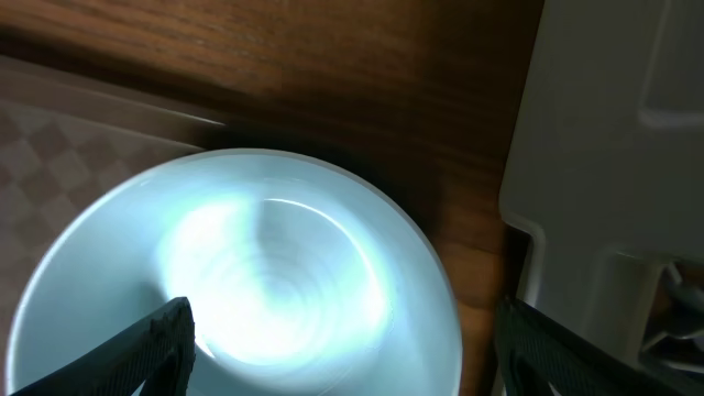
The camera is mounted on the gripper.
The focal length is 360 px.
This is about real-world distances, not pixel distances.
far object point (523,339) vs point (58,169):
Point (58,169).
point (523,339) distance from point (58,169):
16.9 cm.
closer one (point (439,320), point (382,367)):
Point (439,320).
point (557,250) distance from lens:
12.2 cm.
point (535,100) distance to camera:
14.9 cm.
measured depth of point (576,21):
13.5 cm.
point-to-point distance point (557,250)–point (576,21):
8.8 cm.
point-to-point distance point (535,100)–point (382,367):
12.5 cm.
